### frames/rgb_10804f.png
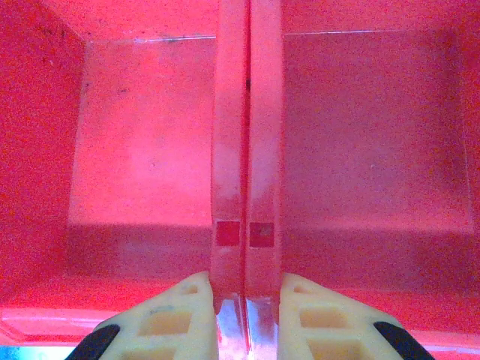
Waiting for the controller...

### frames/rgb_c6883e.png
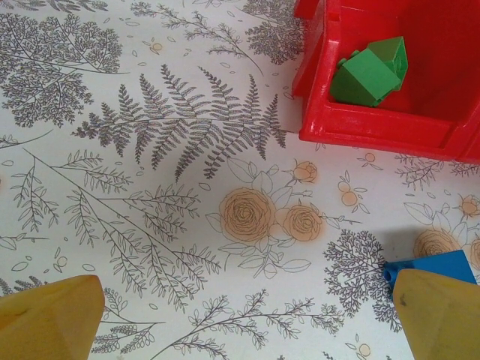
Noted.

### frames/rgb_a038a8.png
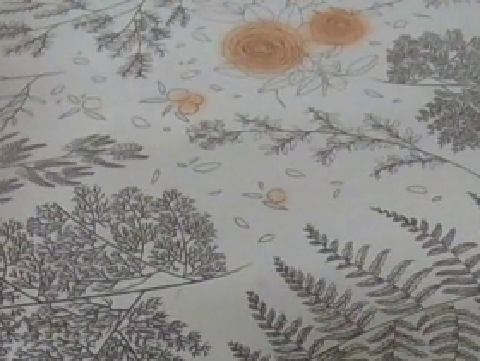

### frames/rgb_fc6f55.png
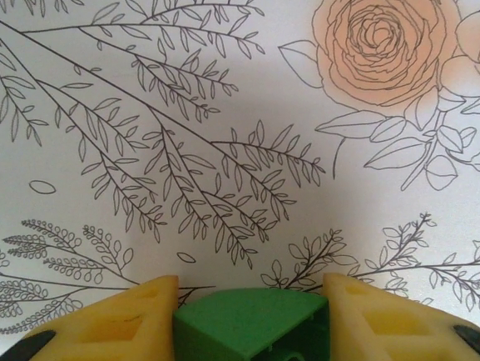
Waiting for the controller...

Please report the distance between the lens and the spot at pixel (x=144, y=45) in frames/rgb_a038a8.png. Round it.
Its depth is about 34 centimetres.
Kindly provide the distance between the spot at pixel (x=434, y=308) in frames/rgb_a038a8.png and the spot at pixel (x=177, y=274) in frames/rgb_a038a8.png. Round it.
Best guess: 10 centimetres.
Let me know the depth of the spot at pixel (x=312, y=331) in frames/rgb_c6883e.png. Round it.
That's 19 centimetres.
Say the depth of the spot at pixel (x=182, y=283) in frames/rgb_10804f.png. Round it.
It's roughly 8 centimetres from the lens.
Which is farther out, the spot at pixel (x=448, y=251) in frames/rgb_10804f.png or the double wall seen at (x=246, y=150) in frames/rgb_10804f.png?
It's the spot at pixel (x=448, y=251) in frames/rgb_10804f.png.
